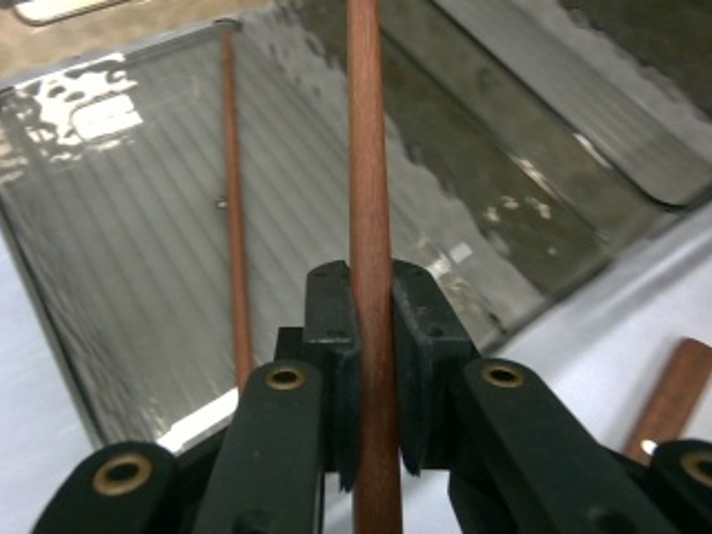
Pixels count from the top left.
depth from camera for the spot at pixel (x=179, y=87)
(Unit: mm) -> roughly 266 mm
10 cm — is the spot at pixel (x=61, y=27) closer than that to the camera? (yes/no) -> no
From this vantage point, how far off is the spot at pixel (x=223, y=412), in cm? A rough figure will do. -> roughly 18 cm
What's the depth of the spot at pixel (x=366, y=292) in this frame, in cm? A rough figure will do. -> roughly 10 cm
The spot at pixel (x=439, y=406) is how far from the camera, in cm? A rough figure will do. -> roughly 8 cm
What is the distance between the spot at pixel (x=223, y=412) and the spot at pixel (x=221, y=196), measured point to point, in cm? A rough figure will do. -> roughly 10 cm
